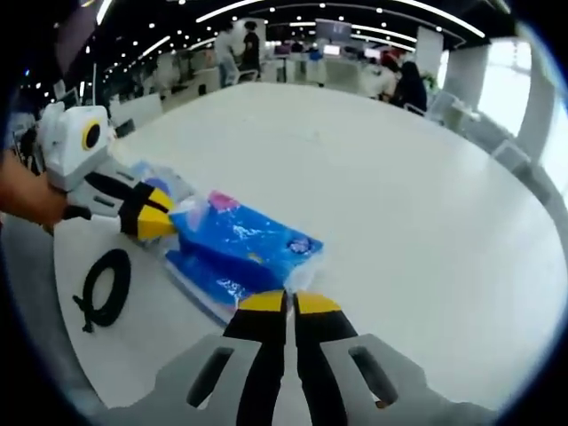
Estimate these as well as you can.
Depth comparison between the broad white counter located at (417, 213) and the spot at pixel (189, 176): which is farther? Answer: The spot at pixel (189, 176).
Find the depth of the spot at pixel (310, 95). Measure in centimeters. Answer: 67.0 cm.
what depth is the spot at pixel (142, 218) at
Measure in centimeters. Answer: 13.0 cm.
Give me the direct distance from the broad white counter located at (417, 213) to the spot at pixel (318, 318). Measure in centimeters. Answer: 23.6 cm.
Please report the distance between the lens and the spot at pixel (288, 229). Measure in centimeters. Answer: 17.0 cm.
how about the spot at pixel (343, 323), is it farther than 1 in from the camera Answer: Yes.
